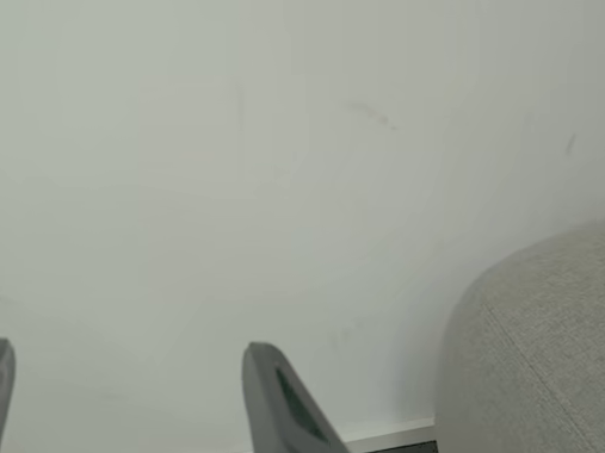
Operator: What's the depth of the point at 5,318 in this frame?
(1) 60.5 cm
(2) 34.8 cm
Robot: 1
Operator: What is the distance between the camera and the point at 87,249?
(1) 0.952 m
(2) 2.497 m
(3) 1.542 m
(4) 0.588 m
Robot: 4
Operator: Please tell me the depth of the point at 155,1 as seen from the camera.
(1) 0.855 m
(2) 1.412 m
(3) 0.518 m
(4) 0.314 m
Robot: 3
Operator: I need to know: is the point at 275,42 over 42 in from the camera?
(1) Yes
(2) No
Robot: 2
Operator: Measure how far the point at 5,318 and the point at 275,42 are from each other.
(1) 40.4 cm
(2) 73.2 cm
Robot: 1
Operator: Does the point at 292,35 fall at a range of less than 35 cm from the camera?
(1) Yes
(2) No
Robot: 2
